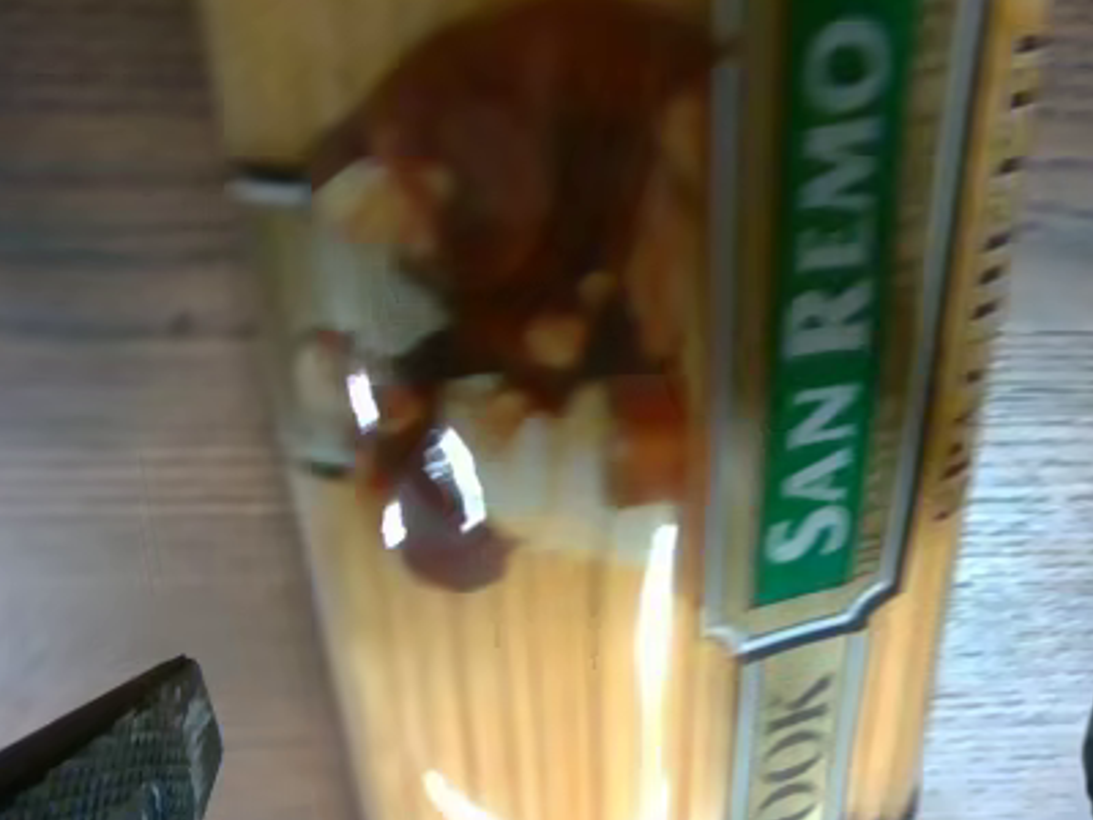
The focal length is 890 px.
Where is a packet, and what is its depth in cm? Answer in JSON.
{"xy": [627, 121], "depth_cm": 7.6}
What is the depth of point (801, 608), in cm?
10.3
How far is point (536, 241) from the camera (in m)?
0.079
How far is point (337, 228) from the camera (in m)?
0.080
